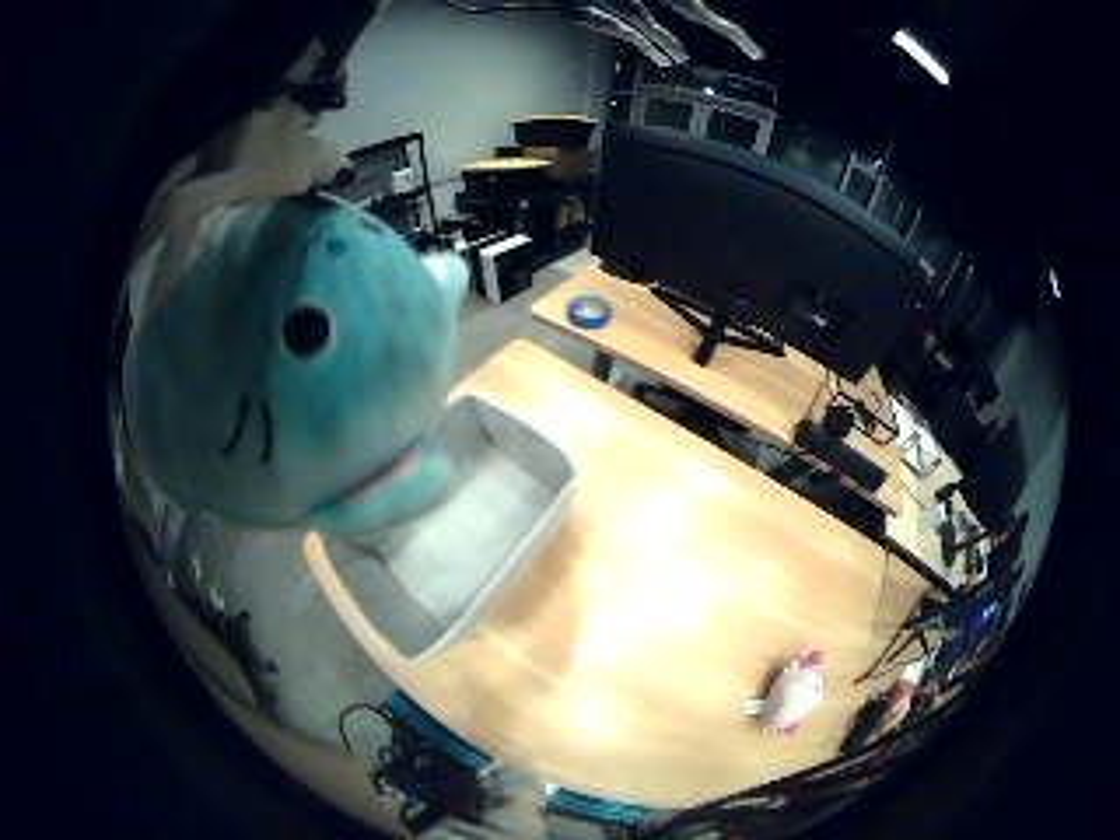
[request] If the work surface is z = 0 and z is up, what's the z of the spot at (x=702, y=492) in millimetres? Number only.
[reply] 0
